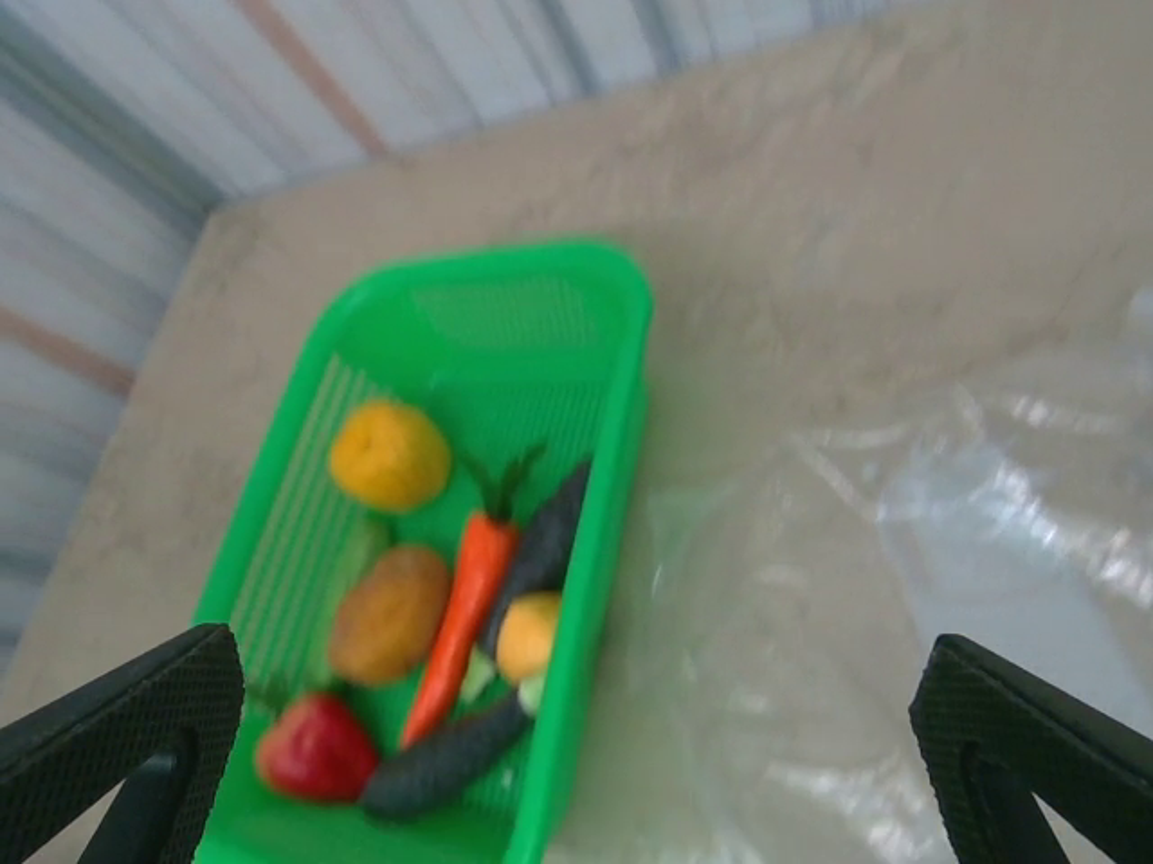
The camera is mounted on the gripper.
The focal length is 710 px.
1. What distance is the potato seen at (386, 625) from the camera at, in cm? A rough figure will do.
42
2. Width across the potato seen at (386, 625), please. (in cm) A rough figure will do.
6
